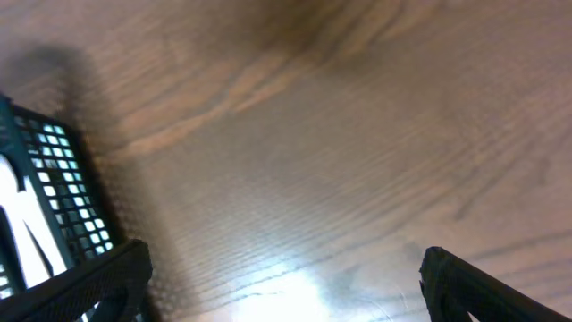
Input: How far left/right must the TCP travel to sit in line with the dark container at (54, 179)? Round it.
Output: left: 19 cm
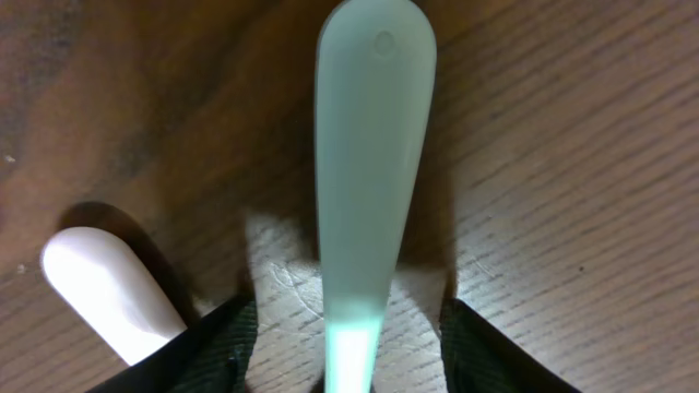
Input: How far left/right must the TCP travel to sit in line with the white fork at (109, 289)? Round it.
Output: left: 6 cm
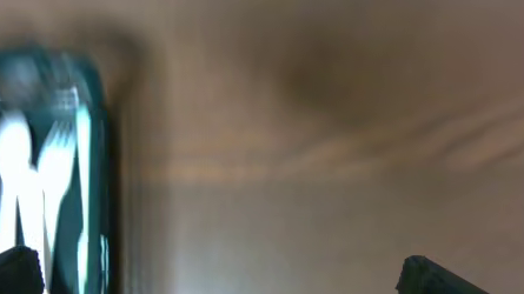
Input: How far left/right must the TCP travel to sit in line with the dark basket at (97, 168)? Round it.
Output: left: 8 cm
